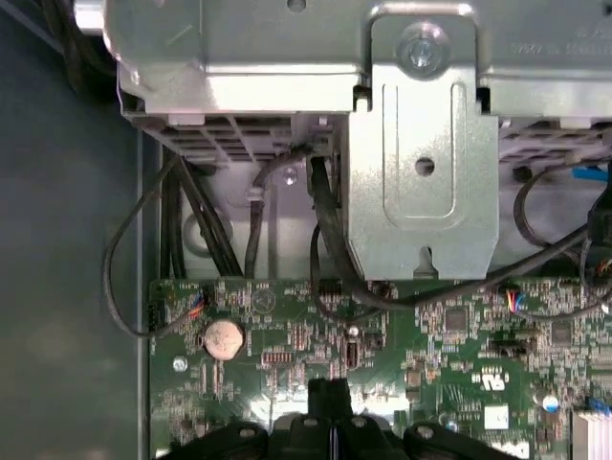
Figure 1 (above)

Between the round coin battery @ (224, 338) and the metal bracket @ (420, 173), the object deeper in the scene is the round coin battery.
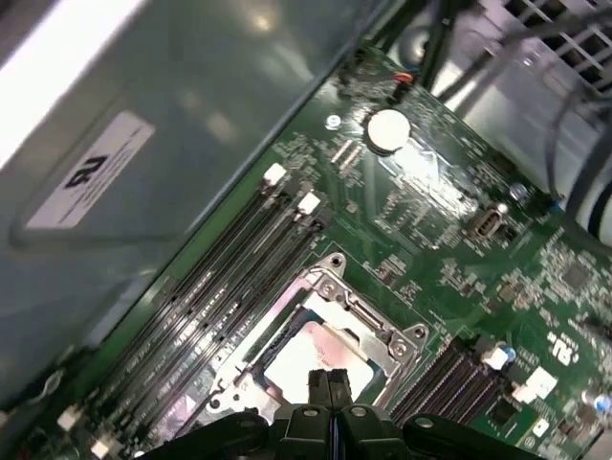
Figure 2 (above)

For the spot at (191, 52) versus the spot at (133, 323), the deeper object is the spot at (133, 323).
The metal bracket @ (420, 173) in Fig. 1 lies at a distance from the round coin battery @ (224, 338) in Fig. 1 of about 5.1 inches.
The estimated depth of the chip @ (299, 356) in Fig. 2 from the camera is 7.3 inches.
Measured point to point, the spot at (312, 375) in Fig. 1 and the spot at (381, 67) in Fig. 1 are 6.1 inches apart.
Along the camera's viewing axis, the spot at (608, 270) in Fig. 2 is 7.8 inches out.
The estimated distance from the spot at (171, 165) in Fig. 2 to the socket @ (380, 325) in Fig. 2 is 5.0 inches.
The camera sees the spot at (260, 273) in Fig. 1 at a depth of 8.6 inches.
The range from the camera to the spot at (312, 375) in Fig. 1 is 8.0 inches.
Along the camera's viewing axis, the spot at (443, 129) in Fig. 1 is 4.8 inches out.
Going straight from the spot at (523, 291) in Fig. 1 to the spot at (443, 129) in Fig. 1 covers 4.4 inches.
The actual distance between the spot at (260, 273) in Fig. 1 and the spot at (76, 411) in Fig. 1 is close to 4.2 inches.
